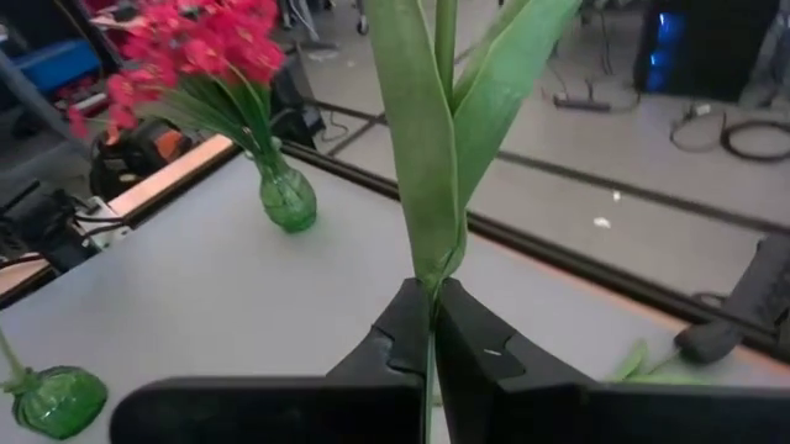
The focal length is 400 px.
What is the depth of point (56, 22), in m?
3.087
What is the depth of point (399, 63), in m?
0.093
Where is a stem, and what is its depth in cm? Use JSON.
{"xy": [442, 67], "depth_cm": 9.4}
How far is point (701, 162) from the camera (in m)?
1.634
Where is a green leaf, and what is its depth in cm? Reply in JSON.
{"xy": [520, 49], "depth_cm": 9.6}
